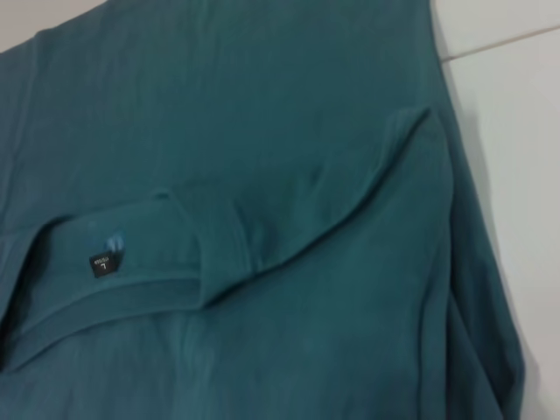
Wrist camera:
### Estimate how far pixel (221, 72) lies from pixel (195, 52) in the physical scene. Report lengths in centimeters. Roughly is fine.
4

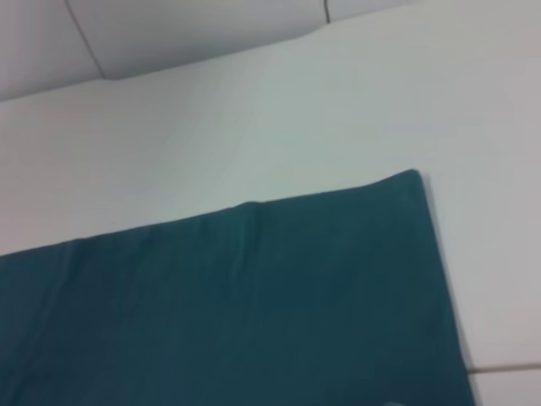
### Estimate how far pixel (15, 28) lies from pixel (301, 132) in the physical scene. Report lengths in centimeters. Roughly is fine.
52

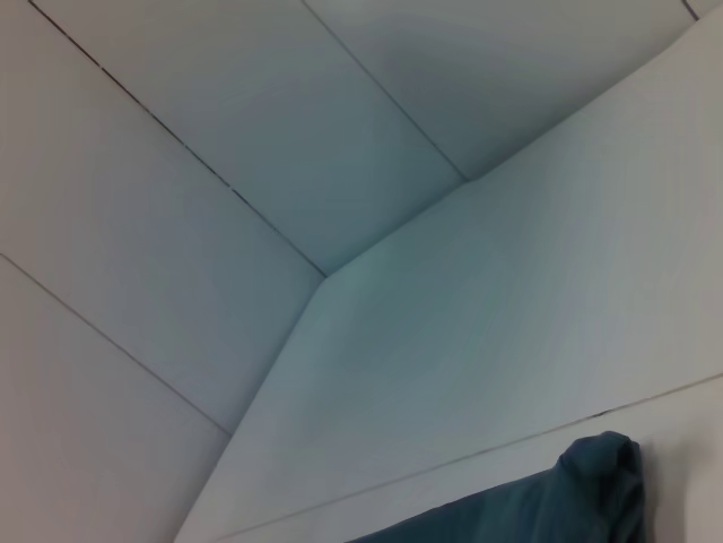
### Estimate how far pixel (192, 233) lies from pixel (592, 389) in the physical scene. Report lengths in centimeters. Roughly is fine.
80

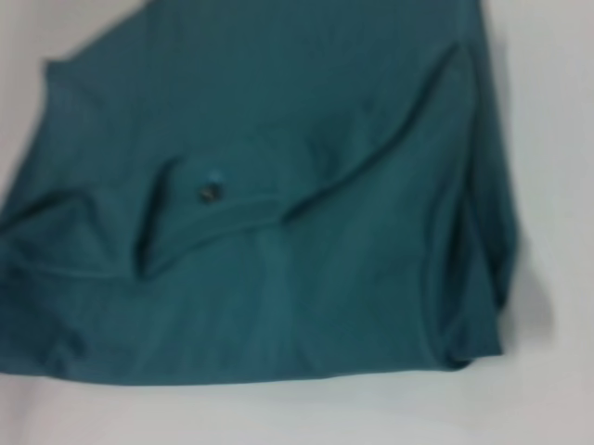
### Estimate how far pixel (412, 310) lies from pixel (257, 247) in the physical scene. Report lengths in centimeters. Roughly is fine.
13

